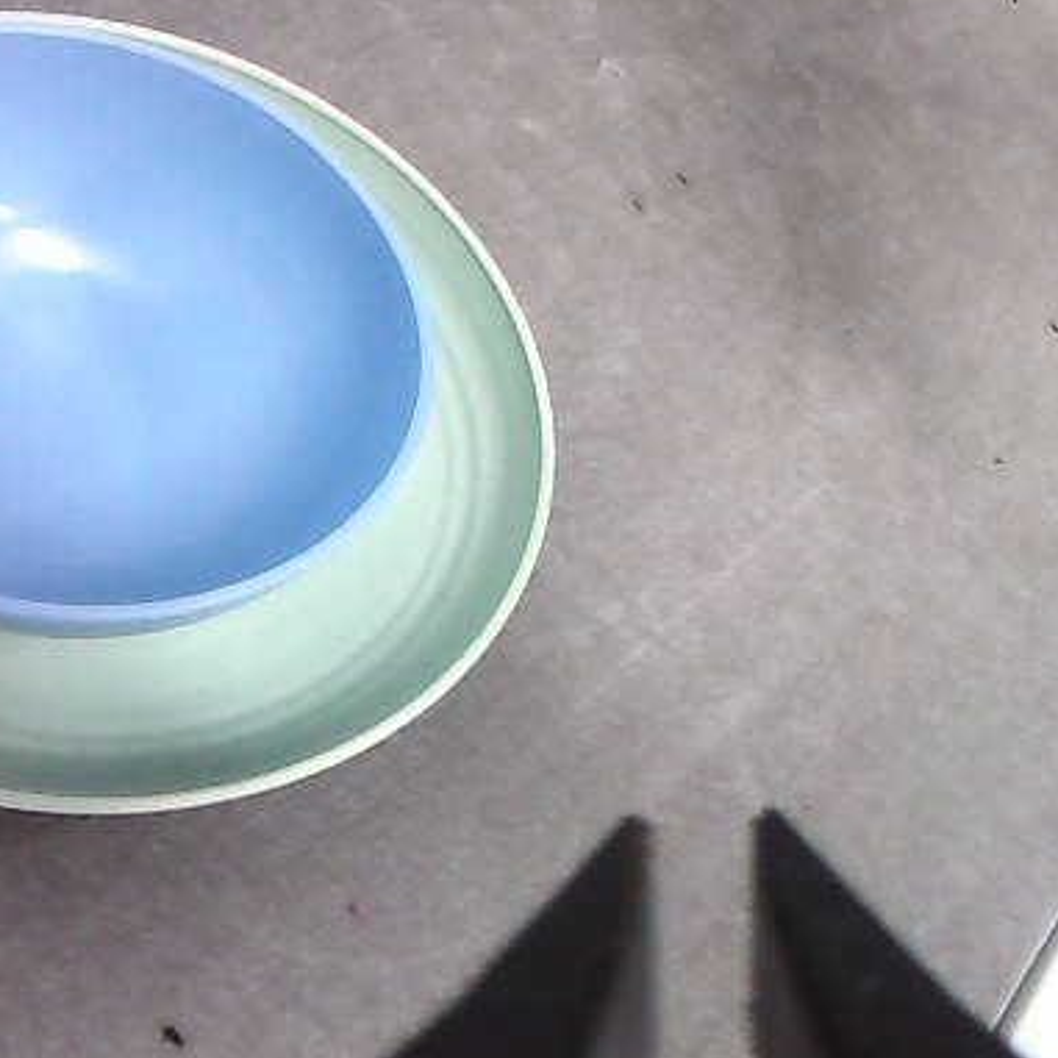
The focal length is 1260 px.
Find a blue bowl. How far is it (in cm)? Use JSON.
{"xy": [115, 337], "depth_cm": 28.7}
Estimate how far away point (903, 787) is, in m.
0.375
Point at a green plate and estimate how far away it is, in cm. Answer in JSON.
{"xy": [237, 701], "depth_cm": 27.0}
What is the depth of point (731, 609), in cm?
37.0
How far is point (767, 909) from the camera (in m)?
0.102
